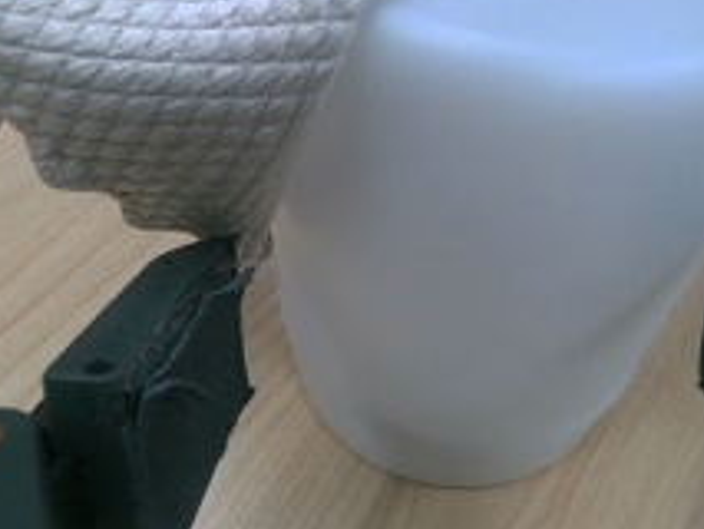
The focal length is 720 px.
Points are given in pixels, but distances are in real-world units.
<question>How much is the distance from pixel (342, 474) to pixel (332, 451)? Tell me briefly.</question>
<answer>Best guess: 0.6 centimeters.</answer>
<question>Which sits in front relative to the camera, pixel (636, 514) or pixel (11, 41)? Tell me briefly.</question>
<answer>Pixel (11, 41) is closest.</answer>
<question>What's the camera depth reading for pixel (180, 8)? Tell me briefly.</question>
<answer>The depth is 6.7 centimeters.</answer>
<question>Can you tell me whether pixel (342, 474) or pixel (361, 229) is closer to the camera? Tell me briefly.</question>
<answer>Looks like pixel (361, 229).</answer>
